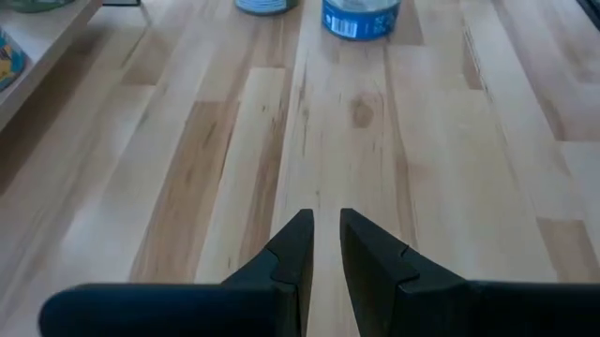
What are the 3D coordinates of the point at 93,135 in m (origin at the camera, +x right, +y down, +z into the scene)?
(-0.180, -0.031, 0.260)

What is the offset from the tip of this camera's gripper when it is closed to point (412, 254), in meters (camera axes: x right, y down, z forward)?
(0.016, 0.000, -0.039)

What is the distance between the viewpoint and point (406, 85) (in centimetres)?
28.1

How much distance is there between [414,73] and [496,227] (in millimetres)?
159

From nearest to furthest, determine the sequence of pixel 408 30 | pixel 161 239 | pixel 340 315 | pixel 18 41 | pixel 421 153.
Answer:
pixel 340 315
pixel 161 239
pixel 421 153
pixel 18 41
pixel 408 30

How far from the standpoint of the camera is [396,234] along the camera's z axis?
8.04 inches

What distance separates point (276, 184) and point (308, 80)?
11.8cm

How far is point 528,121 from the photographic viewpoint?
0.253 metres

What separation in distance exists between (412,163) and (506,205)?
70 millimetres

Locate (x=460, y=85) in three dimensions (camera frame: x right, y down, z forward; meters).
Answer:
(0.147, -0.079, 0.279)

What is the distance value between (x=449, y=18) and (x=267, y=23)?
0.204 meters

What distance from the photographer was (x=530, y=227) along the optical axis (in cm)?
20.3

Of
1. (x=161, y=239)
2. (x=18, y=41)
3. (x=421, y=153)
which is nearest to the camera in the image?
(x=161, y=239)

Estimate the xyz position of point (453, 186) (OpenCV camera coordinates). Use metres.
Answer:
(0.111, 0.011, 0.222)

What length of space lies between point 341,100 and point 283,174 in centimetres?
9.2

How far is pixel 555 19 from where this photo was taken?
0.331 metres

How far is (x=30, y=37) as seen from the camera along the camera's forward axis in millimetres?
265

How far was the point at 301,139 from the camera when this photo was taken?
0.823ft

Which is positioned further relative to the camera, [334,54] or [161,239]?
[334,54]

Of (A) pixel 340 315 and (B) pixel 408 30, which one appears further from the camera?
(B) pixel 408 30

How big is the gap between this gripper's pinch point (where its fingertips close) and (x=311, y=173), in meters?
0.124

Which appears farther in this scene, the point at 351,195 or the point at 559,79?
the point at 559,79

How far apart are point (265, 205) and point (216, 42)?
206 millimetres

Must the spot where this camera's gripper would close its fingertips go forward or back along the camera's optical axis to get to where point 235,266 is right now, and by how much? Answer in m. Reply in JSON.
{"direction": "forward", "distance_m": 0.087}

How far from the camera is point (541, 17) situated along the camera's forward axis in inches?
13.14

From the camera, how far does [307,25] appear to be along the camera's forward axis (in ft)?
1.109

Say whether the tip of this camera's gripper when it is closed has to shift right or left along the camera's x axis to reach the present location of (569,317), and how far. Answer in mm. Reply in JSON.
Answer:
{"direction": "right", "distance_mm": 22}
